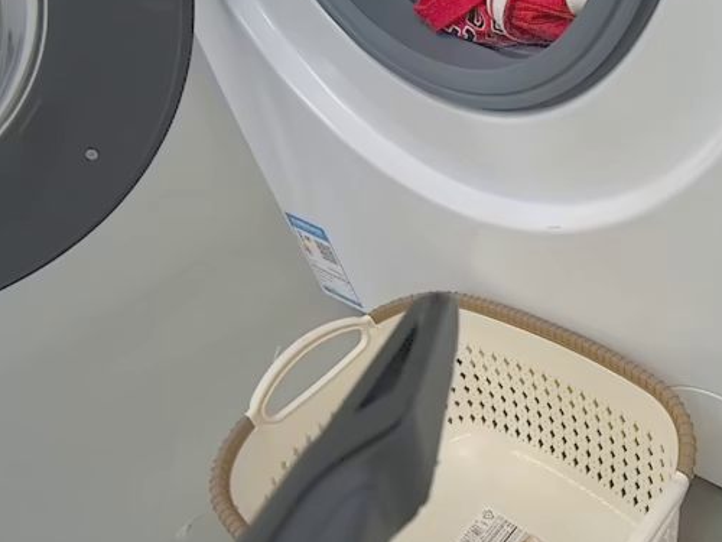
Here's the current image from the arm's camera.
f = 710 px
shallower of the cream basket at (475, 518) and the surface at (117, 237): cream basket at (475, 518)
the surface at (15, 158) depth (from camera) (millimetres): 564
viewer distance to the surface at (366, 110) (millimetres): 572
